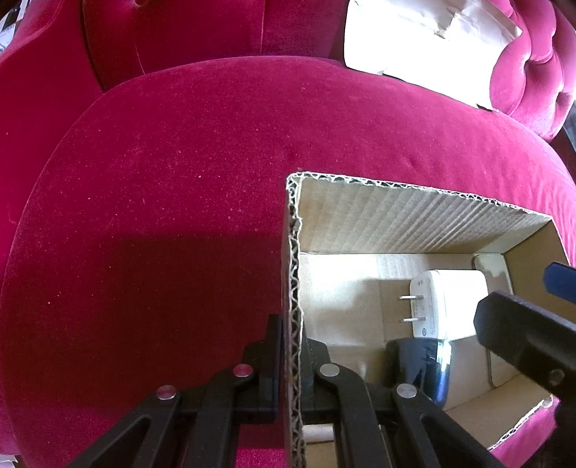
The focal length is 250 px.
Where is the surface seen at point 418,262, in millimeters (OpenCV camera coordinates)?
(88, 18, 148)

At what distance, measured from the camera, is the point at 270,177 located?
170 mm

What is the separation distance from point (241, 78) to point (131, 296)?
246 mm

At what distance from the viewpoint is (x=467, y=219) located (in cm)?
11.2

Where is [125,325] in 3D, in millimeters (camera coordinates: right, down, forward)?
(-98, 52, 117)

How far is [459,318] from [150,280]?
0.184 metres

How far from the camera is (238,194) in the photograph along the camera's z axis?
162mm

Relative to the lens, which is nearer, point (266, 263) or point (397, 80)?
point (266, 263)

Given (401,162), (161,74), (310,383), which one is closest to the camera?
(310,383)

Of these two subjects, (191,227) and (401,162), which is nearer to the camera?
(191,227)

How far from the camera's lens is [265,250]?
145 mm

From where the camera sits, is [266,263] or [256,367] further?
[266,263]

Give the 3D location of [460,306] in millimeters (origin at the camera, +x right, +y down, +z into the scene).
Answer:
(100, 39, 112)

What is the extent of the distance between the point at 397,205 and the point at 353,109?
0.531 feet

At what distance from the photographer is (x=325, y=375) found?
7.3 cm

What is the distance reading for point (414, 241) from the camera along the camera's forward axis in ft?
0.442

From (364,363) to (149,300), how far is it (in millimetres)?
130

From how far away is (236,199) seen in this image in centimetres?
16.0

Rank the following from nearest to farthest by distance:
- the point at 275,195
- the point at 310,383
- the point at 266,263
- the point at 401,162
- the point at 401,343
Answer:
1. the point at 310,383
2. the point at 401,343
3. the point at 266,263
4. the point at 275,195
5. the point at 401,162

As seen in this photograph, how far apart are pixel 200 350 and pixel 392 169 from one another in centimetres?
19.0

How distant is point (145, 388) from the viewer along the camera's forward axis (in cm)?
10.1

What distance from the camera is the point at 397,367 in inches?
4.24

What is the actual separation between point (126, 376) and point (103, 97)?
1.159ft
